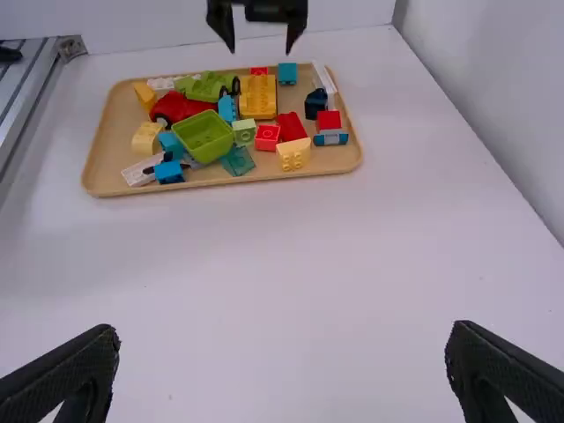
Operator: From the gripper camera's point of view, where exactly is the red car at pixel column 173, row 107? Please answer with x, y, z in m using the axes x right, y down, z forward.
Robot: -0.164, -0.160, 0.513
